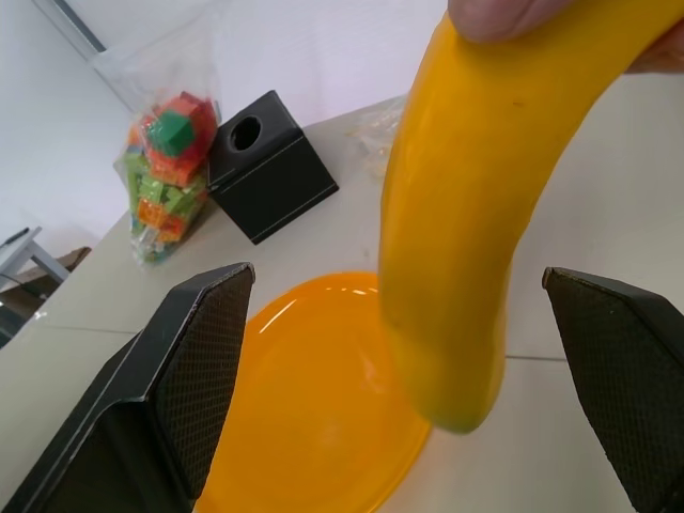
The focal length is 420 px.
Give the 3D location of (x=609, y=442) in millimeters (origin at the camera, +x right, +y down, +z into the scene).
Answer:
(50, 34, 76)

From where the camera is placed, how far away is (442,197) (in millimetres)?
85

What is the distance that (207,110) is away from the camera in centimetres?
55.1

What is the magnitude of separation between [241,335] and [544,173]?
0.071 metres

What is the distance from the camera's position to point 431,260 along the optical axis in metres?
0.093

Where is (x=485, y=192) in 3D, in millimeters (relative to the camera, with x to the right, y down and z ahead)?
(29, -12, 83)

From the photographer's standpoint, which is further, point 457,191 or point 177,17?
point 177,17

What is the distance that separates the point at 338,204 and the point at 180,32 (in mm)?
301

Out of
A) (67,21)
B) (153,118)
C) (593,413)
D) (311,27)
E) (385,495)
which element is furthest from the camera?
(67,21)

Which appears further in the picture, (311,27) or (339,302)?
(311,27)

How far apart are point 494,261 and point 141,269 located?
62.2 centimetres

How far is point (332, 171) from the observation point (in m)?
0.516

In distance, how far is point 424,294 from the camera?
0.097 metres

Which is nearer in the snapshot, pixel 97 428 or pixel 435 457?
pixel 97 428

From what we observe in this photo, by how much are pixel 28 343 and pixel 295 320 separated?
543 millimetres

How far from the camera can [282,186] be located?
47.4cm

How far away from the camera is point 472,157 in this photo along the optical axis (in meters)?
0.079

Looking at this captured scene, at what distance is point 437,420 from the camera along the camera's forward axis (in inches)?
4.89

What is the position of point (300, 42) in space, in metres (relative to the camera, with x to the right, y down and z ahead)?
(-0.062, -0.374, 0.734)

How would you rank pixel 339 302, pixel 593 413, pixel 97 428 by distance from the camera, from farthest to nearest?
pixel 339 302 → pixel 593 413 → pixel 97 428

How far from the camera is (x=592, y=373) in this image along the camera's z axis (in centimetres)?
8.2
